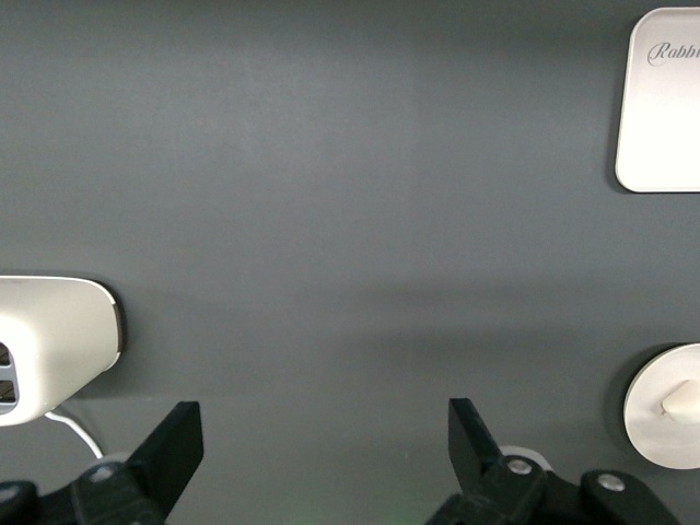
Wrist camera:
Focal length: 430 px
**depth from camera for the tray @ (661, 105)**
The depth of the tray @ (661, 105) is 54.8 centimetres.

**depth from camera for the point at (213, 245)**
The depth of the point at (213, 245) is 57.5 centimetres.

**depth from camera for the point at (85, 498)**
The depth of the point at (85, 498) is 9.8 centimetres.

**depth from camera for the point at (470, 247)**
The depth of the point at (470, 247) is 58.1 centimetres.

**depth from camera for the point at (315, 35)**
The depth of the point at (315, 35) is 52.6 centimetres.

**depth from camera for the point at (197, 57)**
The depth of the point at (197, 57) is 52.8 centimetres.

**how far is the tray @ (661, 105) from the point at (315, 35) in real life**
distance from the point at (315, 35) to the tray @ (661, 105) is roughly 45.6 centimetres

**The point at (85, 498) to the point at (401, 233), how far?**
The estimated distance from the point at (401, 233) to the point at (85, 498) is 50.5 centimetres.

